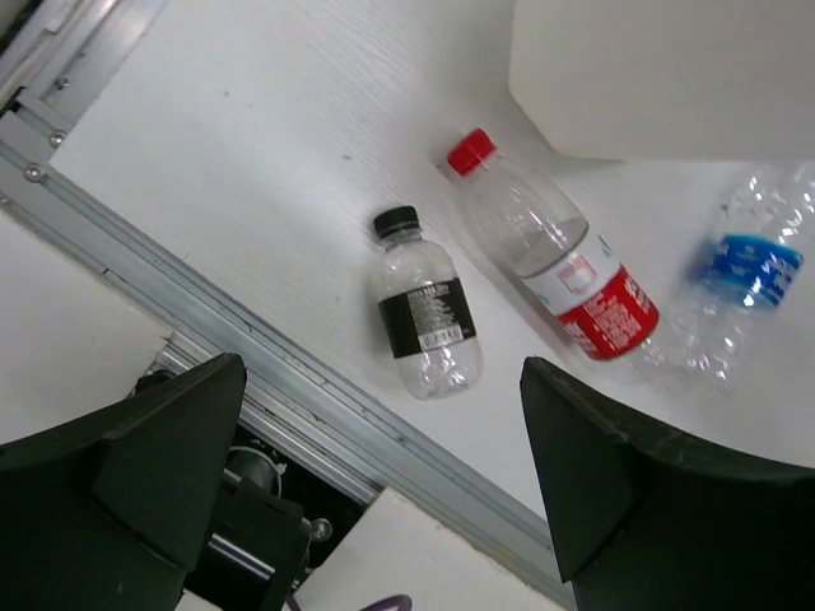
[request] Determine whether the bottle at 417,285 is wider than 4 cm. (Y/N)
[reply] Y.
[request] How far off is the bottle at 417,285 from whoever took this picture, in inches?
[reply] Close to 13.1 in.
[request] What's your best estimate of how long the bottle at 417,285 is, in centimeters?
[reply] Looks like 13.4 cm.
